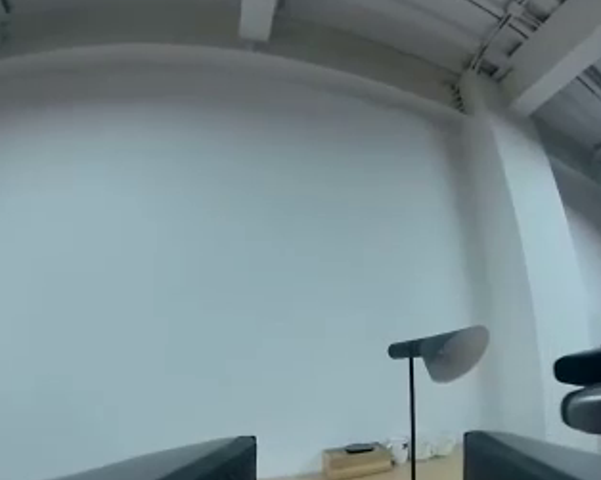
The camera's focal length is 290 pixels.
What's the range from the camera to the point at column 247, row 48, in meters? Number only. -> 1.4
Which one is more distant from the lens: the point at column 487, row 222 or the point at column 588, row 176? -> point at column 588, row 176
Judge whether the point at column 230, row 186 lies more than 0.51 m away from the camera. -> Yep
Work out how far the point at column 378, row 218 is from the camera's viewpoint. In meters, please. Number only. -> 1.3
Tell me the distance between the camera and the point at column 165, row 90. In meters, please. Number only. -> 1.4
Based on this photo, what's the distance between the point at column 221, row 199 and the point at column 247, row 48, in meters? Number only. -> 0.8
